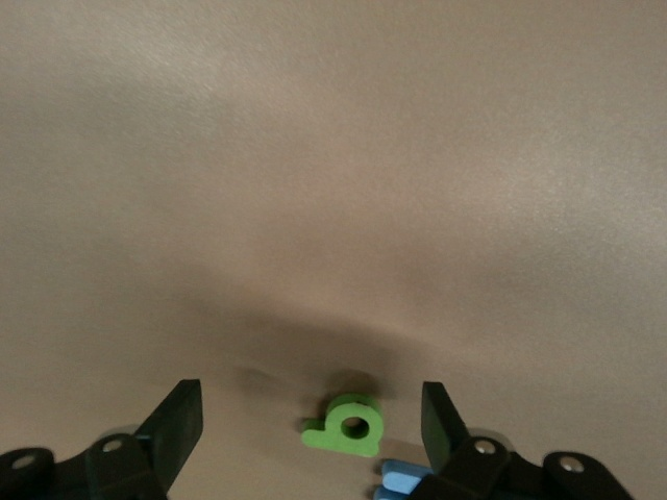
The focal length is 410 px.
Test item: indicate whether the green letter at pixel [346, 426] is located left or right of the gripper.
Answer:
right
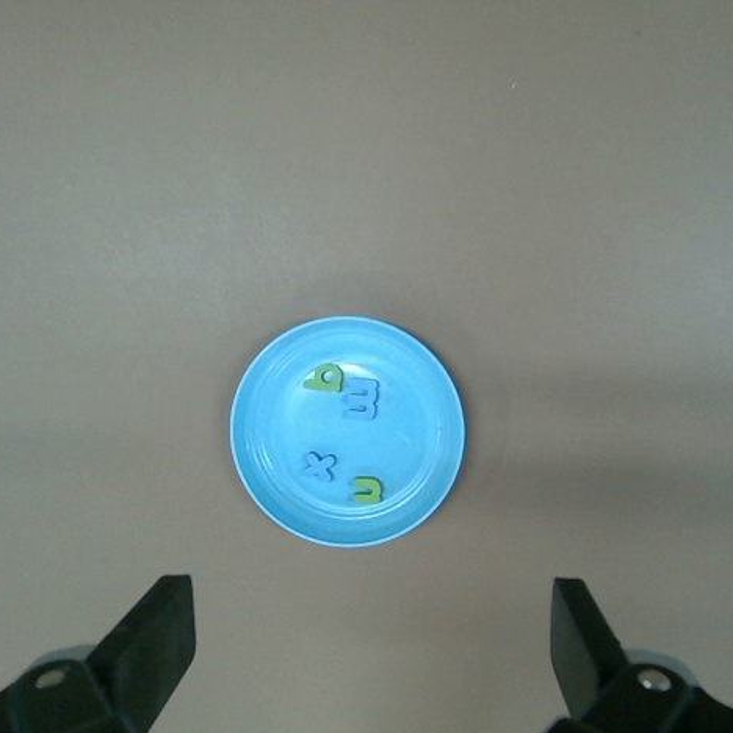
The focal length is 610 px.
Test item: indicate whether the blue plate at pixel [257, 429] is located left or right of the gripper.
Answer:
left
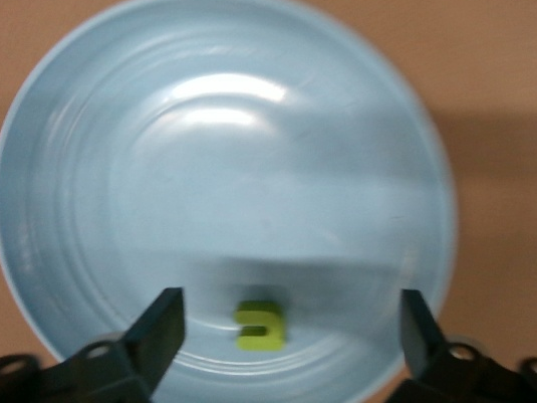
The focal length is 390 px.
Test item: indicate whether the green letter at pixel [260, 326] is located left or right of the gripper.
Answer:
left
